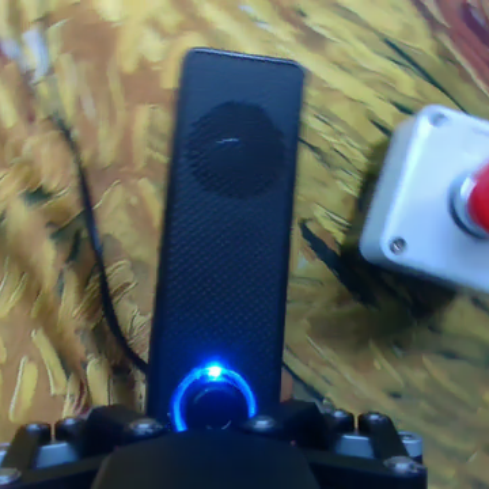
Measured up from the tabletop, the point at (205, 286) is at 5.2 cm.
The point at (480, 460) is 0.0 cm above the tabletop.
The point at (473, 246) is 6.6 cm above the tabletop.
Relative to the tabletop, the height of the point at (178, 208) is 5.3 cm.
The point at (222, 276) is 5.2 cm above the tabletop.
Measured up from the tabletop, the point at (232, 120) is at 5.2 cm.
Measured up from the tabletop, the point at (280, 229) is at 5.1 cm.
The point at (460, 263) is 6.6 cm above the tabletop.
